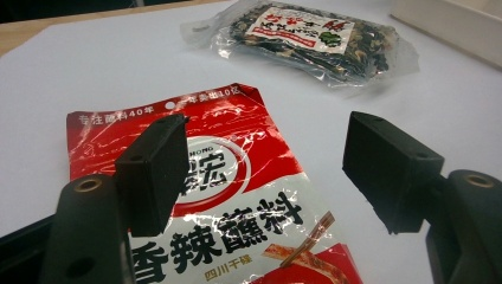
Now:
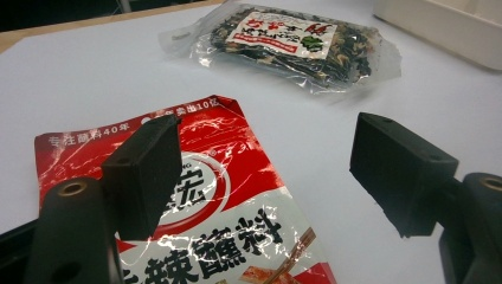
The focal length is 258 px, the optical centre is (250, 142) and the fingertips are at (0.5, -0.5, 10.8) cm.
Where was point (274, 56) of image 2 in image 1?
[292, 49]
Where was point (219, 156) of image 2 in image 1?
[240, 142]
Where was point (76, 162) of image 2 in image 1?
[103, 141]
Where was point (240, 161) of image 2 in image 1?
[261, 147]
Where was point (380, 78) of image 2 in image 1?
[397, 74]
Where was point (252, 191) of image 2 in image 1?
[272, 175]
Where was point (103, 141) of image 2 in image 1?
[129, 122]
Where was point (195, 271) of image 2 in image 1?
[219, 246]
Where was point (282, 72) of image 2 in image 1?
[301, 65]
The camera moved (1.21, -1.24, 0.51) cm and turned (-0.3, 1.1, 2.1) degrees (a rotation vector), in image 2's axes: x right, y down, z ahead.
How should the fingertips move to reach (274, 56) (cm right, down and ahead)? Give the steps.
In image 1: (292, 49)
Lens distortion: small
Corrected for the turn = (292, 49) rotated by (0.3, -1.1, -2.1) degrees = (284, 46)
Shift in x = 284 - 274 = 10 px
Pixels from centre = 284 - 250 = 34 px
Depth = (focal length * move right - pixels from centre * move ahead) / shift = (258 * 1.21 - 34 * 0.51) / 10 = (312.18 - 17.34) / 10 = 294.84 / 10 = 29.5 cm
Right of the camera = (x - centre x) * depth / focal length = (274 - 250) * 29.5 / 258 = 2.7 cm
Down from the camera = (y - centre y) * depth / focal length = (56 - 142) * 29.5 / 258 = -9.8 cm
Offset = (right, down, depth) - fingertips = (2.7, -9.8, 29.5) - (0.5, -0.5, 10.8) = (2.2, -9.3, 18.7) cm
Between the fingers? no
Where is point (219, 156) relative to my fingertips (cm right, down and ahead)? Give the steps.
In image 1: (240, 142)
Lens distortion: small
Corrected for the turn = (240, 142) rotated by (0.3, -1.1, -2.1) degrees = (235, 141)
Shift in x = 235 - 219 = 16 px
Pixels from centre = 235 - 250 = -15 px
Depth = (focal length * move right - pixels from centre * move ahead) / shift = (258 * 1.21 - (-15) * 0.51) / 16 = (312.18 - (-7.65)) / 16 = 319.83 / 16 = 20.0 cm
Right of the camera = (x - centre x) * depth / focal length = (219 - 250) * 20.0 / 258 = -2.4 cm
Down from the camera = (y - centre y) * depth / focal length = (156 - 142) * 20.0 / 258 = 1.1 cm
Offset = (right, down, depth) - fingertips = (-2.4, 1.1, 20.0) - (0.5, -0.5, 10.8) = (-2.9, 1.6, 9.2) cm
Between the fingers? no
